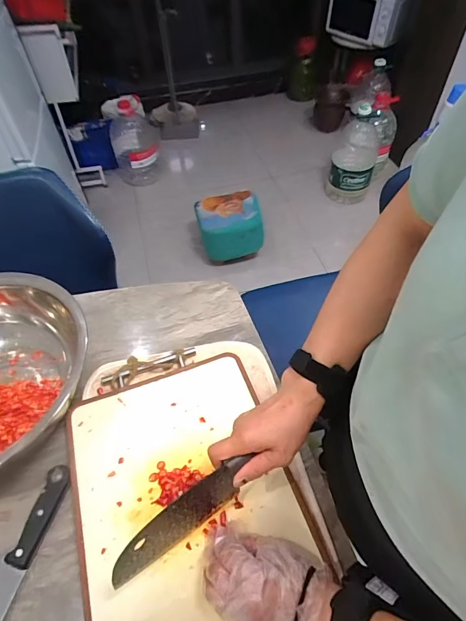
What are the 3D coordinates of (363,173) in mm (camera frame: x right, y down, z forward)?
(593, -623, 1689)

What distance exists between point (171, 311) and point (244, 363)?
0.17 m

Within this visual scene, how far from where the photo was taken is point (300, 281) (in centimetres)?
103.9

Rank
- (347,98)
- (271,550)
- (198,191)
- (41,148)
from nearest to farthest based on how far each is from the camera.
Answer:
(271,550) → (41,148) → (198,191) → (347,98)

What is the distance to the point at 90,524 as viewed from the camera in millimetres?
442

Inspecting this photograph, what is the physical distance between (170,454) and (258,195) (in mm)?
1565

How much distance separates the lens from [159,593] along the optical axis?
39.8cm

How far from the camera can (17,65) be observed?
51.12 inches

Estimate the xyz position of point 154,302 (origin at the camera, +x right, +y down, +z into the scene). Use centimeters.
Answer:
(-14.2, -1.4, 66.4)

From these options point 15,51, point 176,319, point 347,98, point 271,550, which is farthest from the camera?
point 347,98

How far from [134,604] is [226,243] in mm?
1221

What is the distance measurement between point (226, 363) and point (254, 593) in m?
0.29

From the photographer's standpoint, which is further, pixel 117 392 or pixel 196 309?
pixel 196 309

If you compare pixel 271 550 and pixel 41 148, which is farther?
pixel 41 148

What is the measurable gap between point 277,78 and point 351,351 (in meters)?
2.40

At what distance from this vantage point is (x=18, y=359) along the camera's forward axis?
60.0 cm

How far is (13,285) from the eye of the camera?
1.881ft

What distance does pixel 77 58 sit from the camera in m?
1.59

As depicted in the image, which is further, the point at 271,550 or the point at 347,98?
the point at 347,98

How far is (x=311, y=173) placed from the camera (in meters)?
1.93

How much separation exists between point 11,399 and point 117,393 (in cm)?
15.0

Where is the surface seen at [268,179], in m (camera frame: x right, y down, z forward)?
(0.192, -0.710, 2.002)

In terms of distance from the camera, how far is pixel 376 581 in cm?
36.9
